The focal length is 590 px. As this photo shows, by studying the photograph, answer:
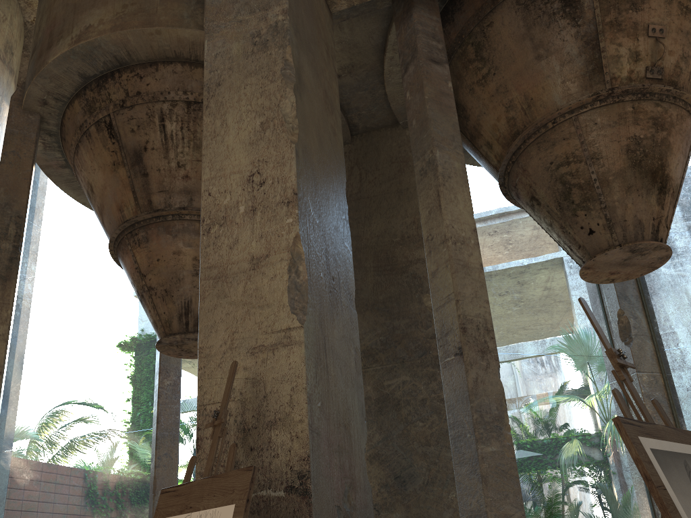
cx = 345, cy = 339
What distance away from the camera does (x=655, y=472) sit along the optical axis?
185 centimetres

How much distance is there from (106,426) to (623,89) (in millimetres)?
19562

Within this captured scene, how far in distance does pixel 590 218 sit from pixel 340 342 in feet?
10.3

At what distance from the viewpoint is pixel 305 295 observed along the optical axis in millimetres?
3254

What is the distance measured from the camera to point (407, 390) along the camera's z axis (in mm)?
6499

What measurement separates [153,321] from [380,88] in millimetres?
3849

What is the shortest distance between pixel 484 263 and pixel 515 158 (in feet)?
138

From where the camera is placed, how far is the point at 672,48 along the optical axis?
17.3ft

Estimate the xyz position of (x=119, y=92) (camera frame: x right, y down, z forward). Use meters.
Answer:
(-2.46, -2.69, 6.46)

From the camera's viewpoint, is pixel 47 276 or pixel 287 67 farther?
pixel 47 276

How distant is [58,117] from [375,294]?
14.1ft

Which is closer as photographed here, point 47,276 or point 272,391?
point 272,391

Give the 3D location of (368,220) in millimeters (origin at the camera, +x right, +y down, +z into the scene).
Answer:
(280, -1476, 7356)

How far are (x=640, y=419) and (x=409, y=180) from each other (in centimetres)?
569

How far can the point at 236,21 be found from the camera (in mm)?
4015

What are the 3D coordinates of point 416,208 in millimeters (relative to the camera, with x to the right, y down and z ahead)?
(855, -1582, 7193)

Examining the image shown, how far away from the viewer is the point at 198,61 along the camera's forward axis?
6.40 metres

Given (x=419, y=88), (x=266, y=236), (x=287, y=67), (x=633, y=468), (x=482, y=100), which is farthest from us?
(x=633, y=468)

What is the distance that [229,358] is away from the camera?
3.17m

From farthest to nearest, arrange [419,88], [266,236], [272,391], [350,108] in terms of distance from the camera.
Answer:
[350,108], [419,88], [266,236], [272,391]

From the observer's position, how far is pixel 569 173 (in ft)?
18.2

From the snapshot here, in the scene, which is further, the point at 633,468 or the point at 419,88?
the point at 633,468

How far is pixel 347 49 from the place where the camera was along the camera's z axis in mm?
6532
